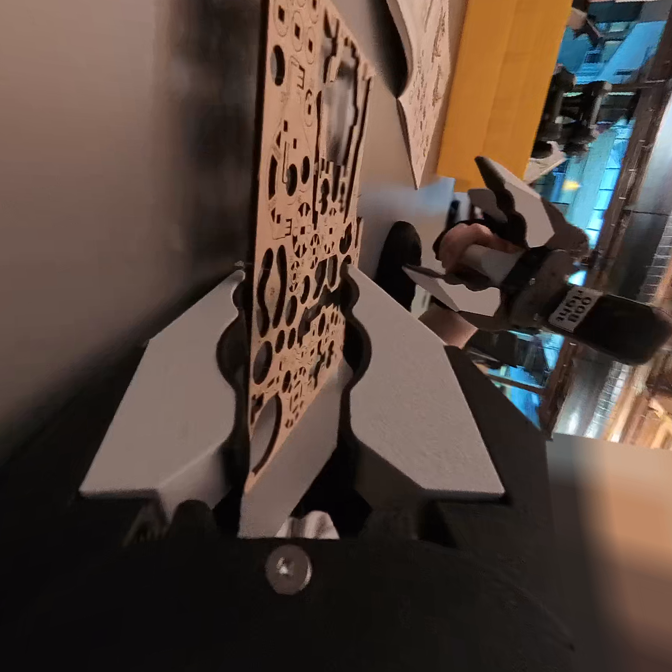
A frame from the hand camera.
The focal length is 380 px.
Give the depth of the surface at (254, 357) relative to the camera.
It's 12.3 centimeters away.
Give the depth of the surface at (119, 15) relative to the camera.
It's 7.5 centimeters away.
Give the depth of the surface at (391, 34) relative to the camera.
It's 22.9 centimeters away.
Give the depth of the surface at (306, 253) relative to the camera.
It's 14.1 centimeters away.
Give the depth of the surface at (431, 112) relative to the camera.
It's 38.2 centimeters away.
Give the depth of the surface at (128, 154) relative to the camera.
It's 8.7 centimeters away.
